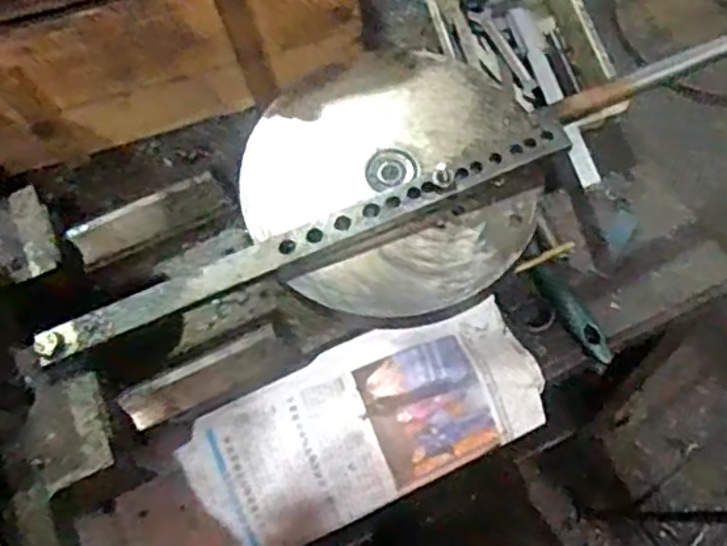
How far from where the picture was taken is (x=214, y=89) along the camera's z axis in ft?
2.039

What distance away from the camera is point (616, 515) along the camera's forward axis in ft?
3.840

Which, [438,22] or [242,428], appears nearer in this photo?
[242,428]

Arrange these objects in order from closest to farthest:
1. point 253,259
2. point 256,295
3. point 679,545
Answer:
point 253,259, point 256,295, point 679,545

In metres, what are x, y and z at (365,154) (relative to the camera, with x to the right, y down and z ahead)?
(0.002, -0.077, 0.479)

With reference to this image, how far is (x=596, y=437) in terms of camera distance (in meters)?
1.204

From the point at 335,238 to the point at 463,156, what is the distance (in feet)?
0.315

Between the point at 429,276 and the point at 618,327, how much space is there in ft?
0.634

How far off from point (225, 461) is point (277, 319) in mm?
121

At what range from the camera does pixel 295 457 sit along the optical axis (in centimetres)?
52.4

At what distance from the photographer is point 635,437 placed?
46.92 inches

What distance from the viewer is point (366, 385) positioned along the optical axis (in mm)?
526

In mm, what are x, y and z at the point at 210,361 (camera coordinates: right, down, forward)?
(-91, 53, 454)

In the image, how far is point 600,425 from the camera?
121.2 cm

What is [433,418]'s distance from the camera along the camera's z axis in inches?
20.71

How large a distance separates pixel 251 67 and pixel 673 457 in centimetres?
93.7

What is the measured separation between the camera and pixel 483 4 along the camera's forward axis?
0.654 m

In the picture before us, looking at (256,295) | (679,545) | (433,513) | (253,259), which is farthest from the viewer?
(679,545)

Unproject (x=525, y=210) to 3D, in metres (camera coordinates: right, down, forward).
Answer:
(0.101, -0.039, 0.451)

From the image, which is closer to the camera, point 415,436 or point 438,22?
point 415,436

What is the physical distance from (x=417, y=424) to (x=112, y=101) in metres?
0.354

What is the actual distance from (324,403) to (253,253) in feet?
0.449

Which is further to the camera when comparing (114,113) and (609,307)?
(114,113)
